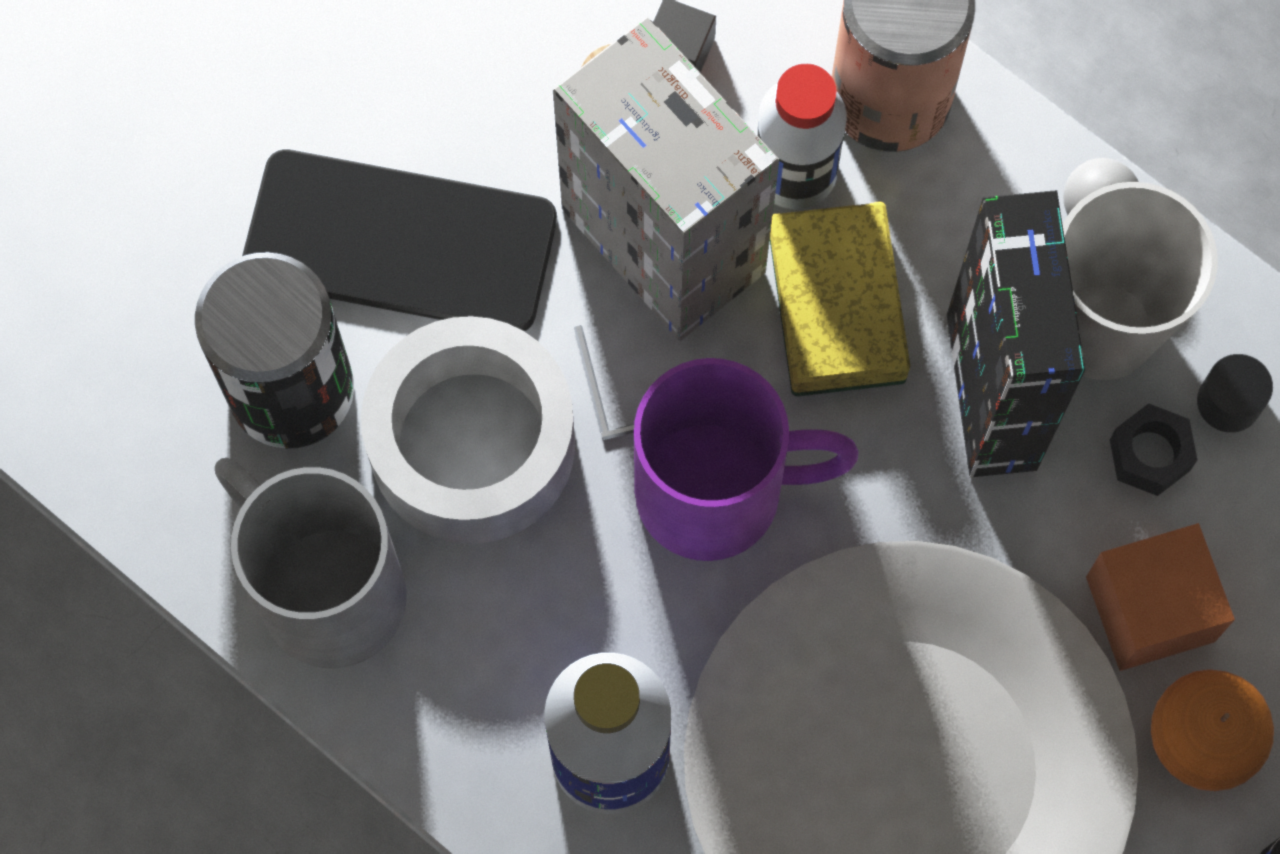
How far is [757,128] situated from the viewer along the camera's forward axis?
1.54 m

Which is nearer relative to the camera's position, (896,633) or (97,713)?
(896,633)

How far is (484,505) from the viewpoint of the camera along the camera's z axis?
1426mm

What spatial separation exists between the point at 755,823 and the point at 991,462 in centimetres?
21.9

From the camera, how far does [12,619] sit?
7.143 ft

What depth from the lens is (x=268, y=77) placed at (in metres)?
1.54

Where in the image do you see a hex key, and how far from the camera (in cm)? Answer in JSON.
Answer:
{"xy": [595, 390], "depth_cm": 148.9}

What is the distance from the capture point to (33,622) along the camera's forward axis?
217.6 centimetres

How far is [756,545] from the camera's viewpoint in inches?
57.85

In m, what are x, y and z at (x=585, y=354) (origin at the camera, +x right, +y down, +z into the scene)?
(-0.028, -0.038, 1.495)

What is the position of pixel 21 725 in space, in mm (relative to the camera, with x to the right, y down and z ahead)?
(-465, 225, 2154)

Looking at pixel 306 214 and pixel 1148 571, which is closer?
pixel 1148 571

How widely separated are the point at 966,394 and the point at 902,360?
3.8 cm

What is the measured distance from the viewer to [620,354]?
149.9cm

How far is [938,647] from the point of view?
57.08 inches

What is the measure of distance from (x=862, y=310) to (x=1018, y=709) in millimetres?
219

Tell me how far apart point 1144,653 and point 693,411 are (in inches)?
10.08

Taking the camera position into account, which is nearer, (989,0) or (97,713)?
(97,713)
